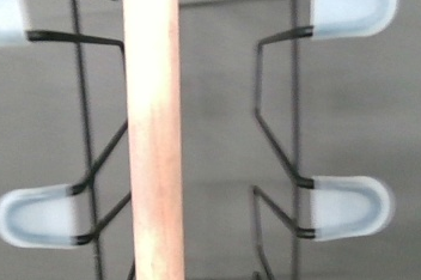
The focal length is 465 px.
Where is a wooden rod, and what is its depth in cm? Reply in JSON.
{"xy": [149, 122], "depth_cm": 11.7}
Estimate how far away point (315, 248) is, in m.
0.41
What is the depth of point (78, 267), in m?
0.43
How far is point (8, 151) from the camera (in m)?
0.41
